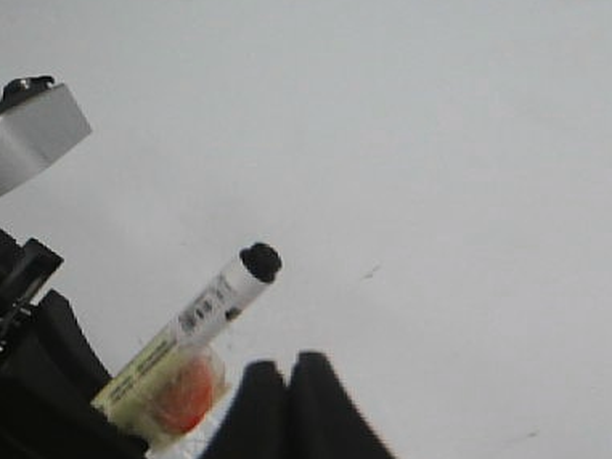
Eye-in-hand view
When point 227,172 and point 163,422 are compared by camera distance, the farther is point 227,172.
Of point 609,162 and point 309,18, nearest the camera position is point 609,162.
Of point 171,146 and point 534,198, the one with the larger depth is point 171,146.
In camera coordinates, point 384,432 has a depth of 36.0 centimeters.
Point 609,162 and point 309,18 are 22.6 centimeters apart.
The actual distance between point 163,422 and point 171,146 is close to 25.9 centimeters.
